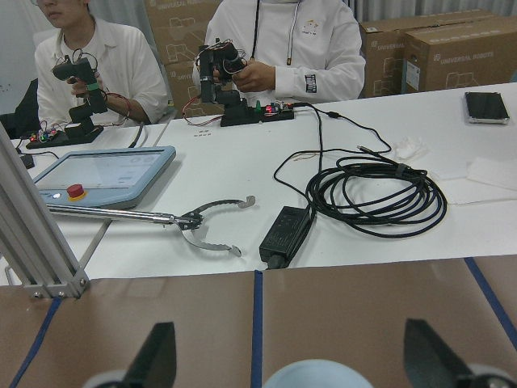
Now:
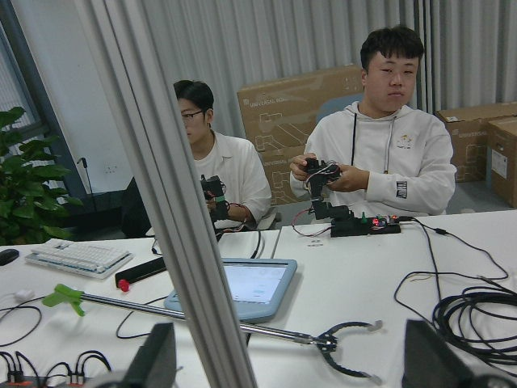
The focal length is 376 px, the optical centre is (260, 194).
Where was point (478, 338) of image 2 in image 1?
[348, 204]
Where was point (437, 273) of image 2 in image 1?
[322, 151]
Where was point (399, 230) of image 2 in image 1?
[292, 116]
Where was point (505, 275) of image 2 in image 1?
[388, 148]
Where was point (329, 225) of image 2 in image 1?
[220, 114]
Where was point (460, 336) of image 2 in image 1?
[331, 204]
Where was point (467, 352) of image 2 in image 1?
[336, 218]
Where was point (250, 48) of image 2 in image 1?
out of view
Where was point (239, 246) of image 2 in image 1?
[118, 140]
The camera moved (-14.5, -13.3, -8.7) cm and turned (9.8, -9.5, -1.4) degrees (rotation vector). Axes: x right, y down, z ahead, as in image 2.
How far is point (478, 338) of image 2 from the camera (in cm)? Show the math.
Match in image 1: (348, 204)
Lens distortion: small
Without the rotation = (348, 204) rotated by (-9.8, 9.5, 1.4) degrees = (419, 275)
Shift in y = 275 − 338 = -63 px
Pixels from centre = 275 − 194 = 81 px
Depth = (focal length × move down − pixels from centre × move ahead) / shift = (376 × (-13.3) − 81 × (-8.7)) / (-63) = (-5000.8 − (-704.7)) / (-63) = -4296.1 / (-63) = 68.2 cm
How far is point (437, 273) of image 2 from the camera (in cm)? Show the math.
Match in image 1: (322, 151)
Lens distortion: small
Without the rotation = (322, 151) rotated by (-9.8, 9.5, 1.4) degrees = (388, 218)
Shift in y = 218 − 273 = -55 px
Pixels from centre = 218 − 194 = 24 px
Depth = (focal length × move down − pixels from centre × move ahead) / shift = (376 × (-13.3) − 24 × (-8.7)) / (-55) = (-5000.8 − (-208.8)) / (-55) = -4792 / (-55) = 87.1 cm
